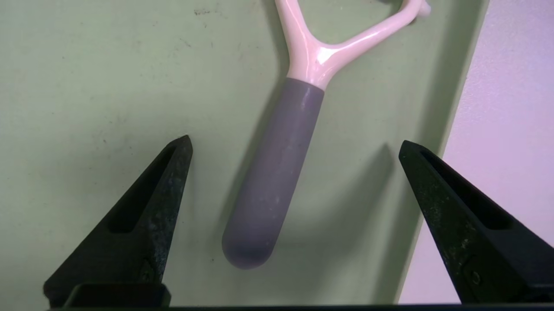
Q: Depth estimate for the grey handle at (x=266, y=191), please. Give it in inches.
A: The camera is 4.6 inches from the grey handle at (x=266, y=191).
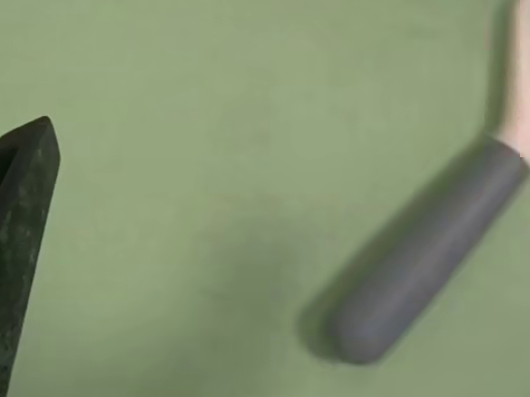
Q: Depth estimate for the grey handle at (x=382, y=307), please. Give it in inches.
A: The camera is 8.7 inches from the grey handle at (x=382, y=307).
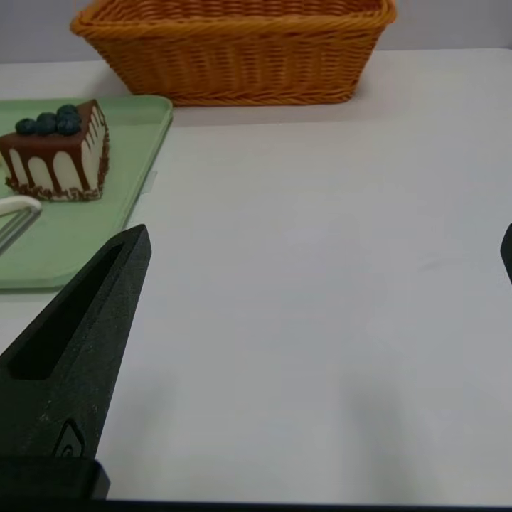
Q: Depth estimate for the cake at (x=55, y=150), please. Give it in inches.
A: The camera is 12.3 inches from the cake at (x=55, y=150).
